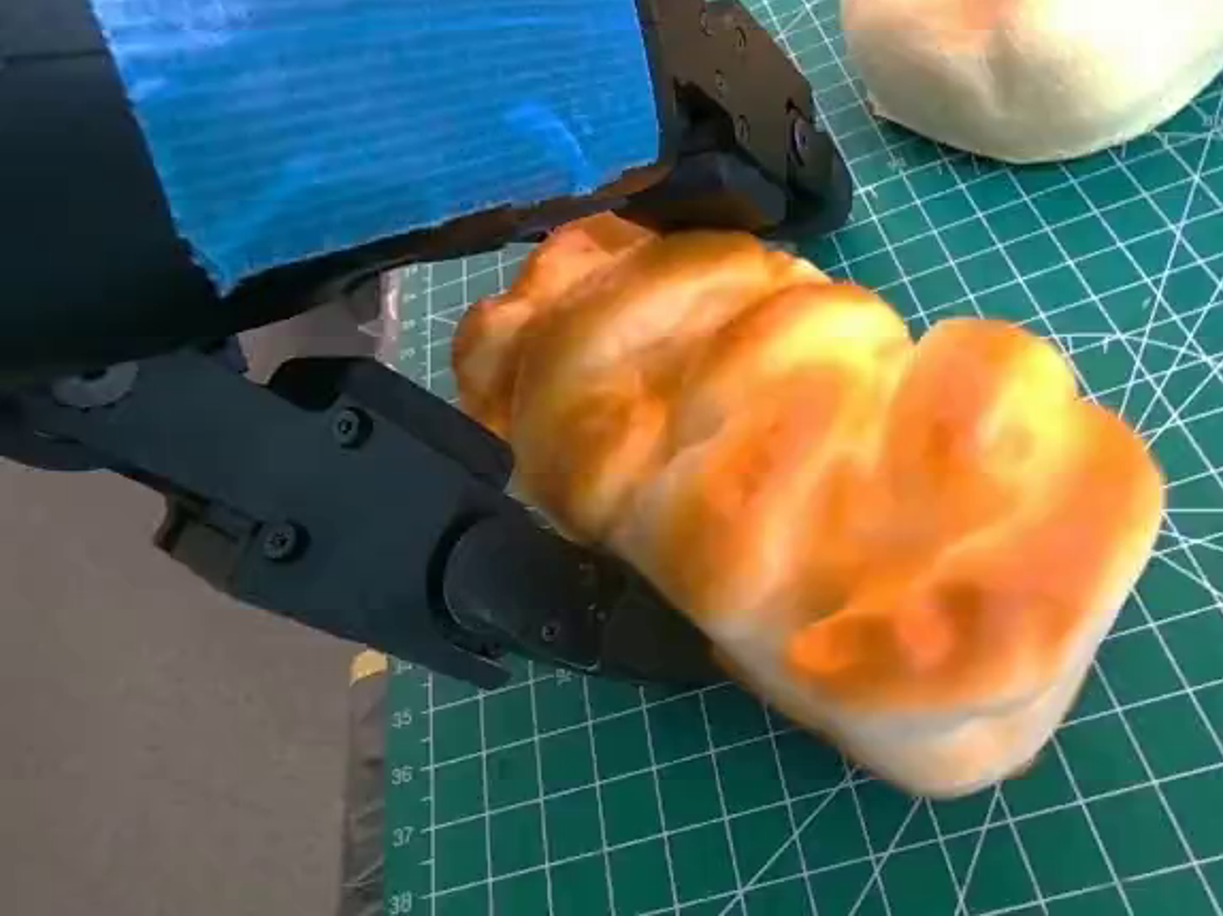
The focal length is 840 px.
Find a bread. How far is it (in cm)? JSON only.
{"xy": [812, 469], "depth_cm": 10.2}
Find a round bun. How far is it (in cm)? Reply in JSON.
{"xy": [1055, 9], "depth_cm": 14.7}
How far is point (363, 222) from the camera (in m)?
0.06
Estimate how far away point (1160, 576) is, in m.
0.12
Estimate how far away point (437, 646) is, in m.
0.09
